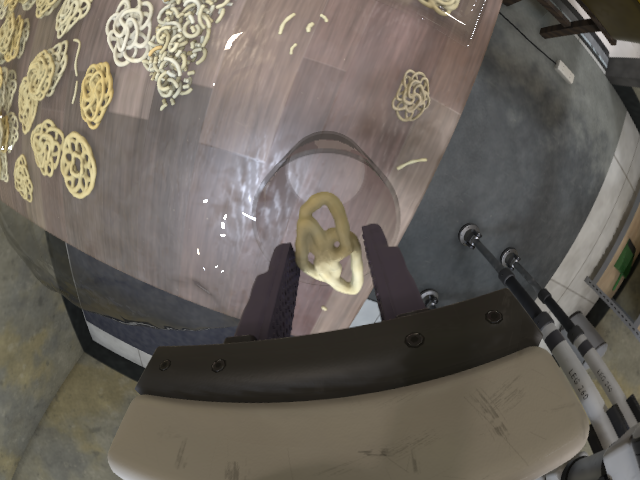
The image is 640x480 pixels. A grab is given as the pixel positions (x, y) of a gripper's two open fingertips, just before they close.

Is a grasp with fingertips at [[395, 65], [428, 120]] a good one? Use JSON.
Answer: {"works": true}

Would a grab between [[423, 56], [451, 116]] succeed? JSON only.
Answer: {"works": false, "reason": "misses"}

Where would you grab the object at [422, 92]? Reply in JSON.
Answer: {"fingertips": [[388, 84], [435, 109]]}

